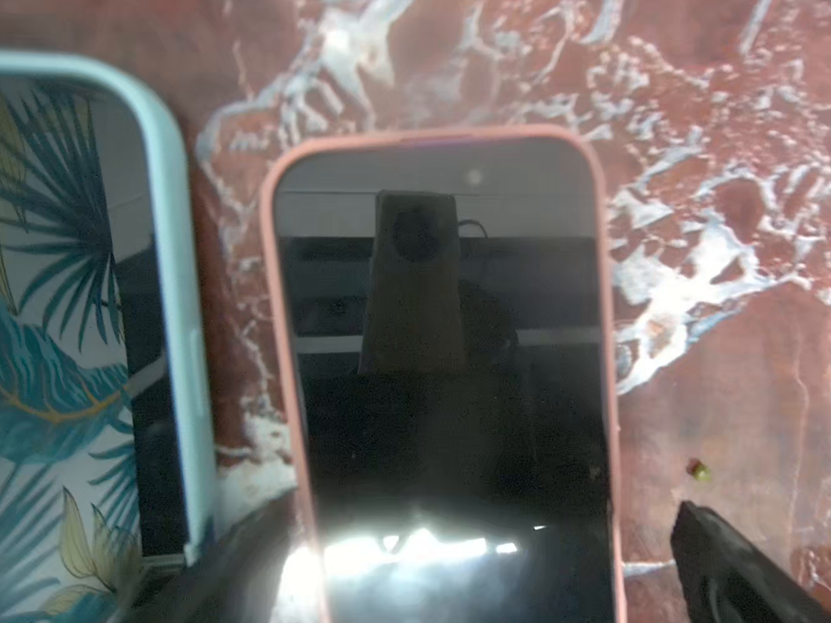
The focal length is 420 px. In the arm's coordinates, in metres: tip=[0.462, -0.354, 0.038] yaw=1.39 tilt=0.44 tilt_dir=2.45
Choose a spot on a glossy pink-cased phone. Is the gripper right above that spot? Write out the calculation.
Glossy pink-cased phone: at (385, 140)
Spot straight below the gripper: (467, 493)
Error right in the image ≈ -0.019 m
Error up in the image ≈ 0.081 m
Image right, in the arm's axes = (cos(yaw), sin(yaw)) = (cos(1.39), sin(1.39)) = (0.180, 0.984)
Image up, in the arm's axes = (-sin(yaw), cos(yaw)) = (-0.984, 0.180)
Move = error right · image right + error up · image up = -0.019 · (0.180, 0.984) + 0.081 · (-0.984, 0.180) = (-0.083, -0.004) m
Target = tip + move = (0.462, -0.354) + (-0.083, -0.004) = (0.379, -0.358) m
Distance to move = √((-0.083)² + (-0.004)²) = 0.083 m
Lined up (within 0.02 m)? 0.083 ≥ 0.02, so no
